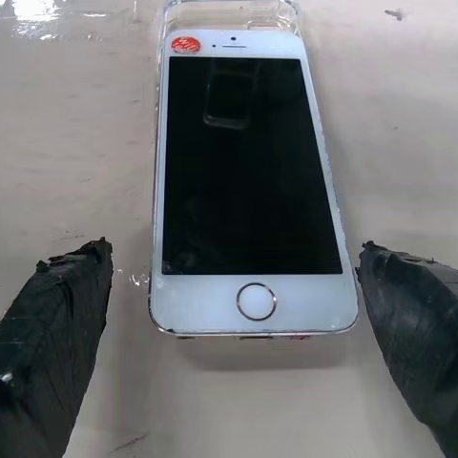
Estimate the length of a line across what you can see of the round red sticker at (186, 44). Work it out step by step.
Actual span ≈ 1.1 cm
Opposite edges: (172, 44), (200, 44)
Span in the image = 200 − 172 = 28 px
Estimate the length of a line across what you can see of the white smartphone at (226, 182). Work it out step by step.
Actual span ≈ 5.3 cm
Opposite edges: (156, 182), (331, 182)
Span in the image = 331 − 156 = 175 px
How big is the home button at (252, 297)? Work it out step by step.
Actual span ≈ 1.0 cm
Opposite edges: (242, 287), (270, 315)
Span in the image = √((270 − 242)² + (315 − 287)²) = 40 px
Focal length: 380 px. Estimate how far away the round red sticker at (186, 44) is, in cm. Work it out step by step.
Distance from the camera = focal length × actual span ÷ span in the image = 380 × 1.1 ÷ 28 = 14.9 cm
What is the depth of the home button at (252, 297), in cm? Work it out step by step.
Distance from the camera = focal length × actual span ÷ span in the image = 380 × 1.0 ÷ 40 = 9.5 cm
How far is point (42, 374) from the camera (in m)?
0.061
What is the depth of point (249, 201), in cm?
10.9
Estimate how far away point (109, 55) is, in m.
0.160
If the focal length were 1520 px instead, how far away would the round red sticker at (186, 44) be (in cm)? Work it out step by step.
Distance from the camera = focal length × actual span ÷ span in the image = 1520 × 1.1 ÷ 28 = 59.7 cm
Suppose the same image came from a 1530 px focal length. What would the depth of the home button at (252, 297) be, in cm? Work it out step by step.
Distance from the camera = focal length × actual span ÷ span in the image = 1530 × 1.0 ÷ 40 = 38.2 cm
